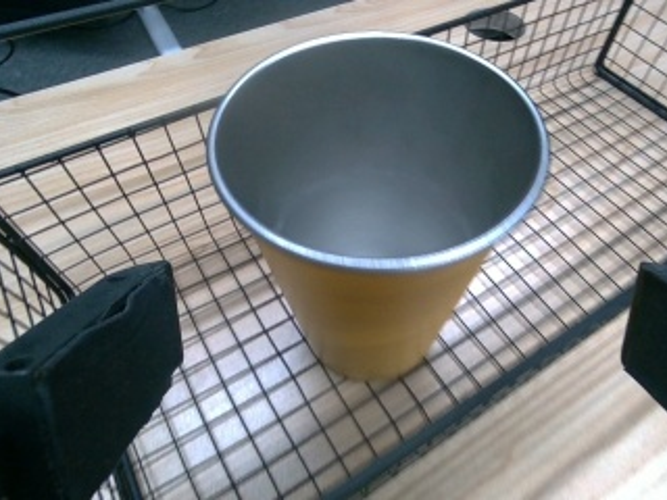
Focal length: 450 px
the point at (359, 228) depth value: 0.182 meters
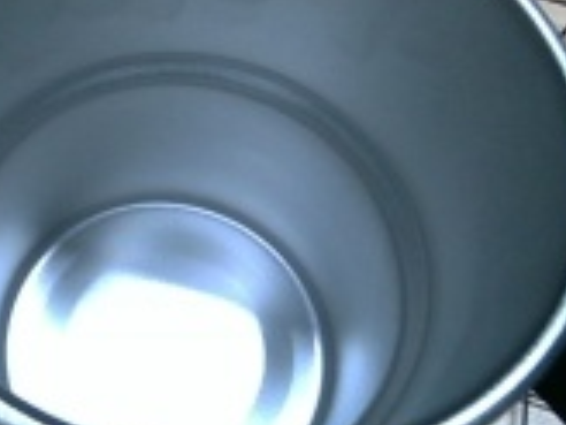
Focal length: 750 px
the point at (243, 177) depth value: 0.120 meters
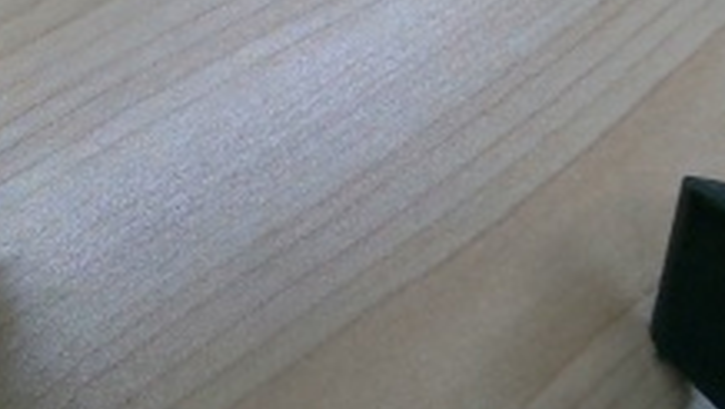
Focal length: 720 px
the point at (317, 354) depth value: 0.099 meters
